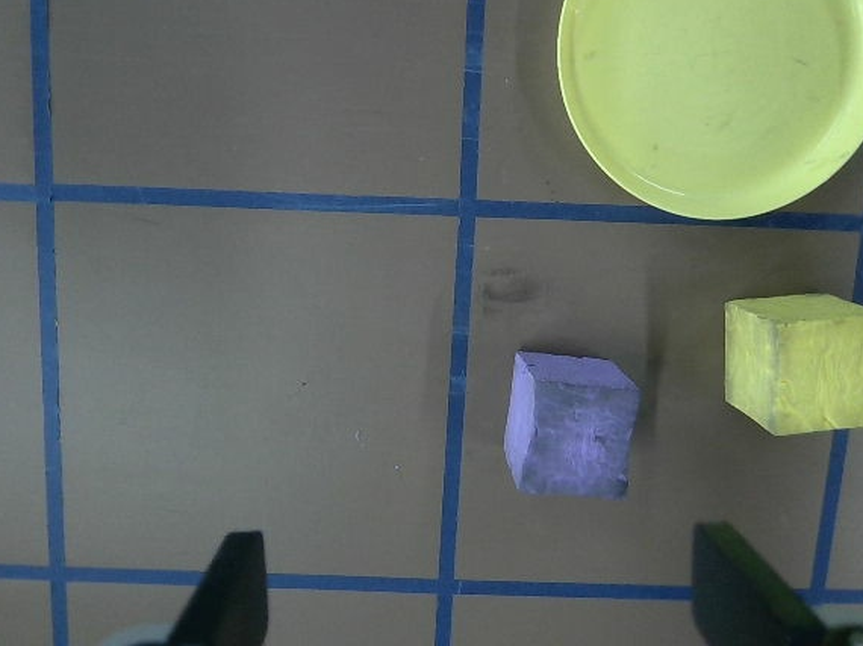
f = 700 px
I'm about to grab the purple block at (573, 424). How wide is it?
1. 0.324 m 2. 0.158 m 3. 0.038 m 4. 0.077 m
4. 0.077 m

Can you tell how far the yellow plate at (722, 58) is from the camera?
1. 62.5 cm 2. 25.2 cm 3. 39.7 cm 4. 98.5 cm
3. 39.7 cm

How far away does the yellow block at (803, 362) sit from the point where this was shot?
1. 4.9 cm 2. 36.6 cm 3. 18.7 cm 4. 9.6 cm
2. 36.6 cm

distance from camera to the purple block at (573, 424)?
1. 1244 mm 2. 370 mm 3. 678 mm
2. 370 mm

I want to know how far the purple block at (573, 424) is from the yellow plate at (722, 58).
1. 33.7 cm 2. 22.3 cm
2. 22.3 cm

